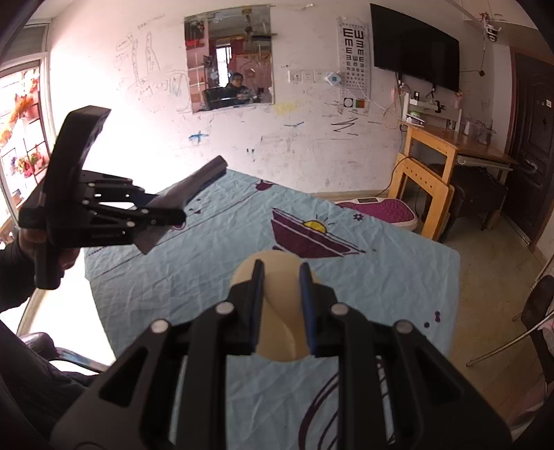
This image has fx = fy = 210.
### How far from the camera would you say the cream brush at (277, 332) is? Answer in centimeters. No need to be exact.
Approx. 10 cm.

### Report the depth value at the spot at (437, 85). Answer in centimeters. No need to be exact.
Approx. 119 cm.

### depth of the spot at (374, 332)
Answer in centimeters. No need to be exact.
Approx. 7 cm.

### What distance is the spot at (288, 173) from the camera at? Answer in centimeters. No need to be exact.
Approx. 163 cm.

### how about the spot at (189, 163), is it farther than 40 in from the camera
Yep.

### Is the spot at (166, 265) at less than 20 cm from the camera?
Nope.

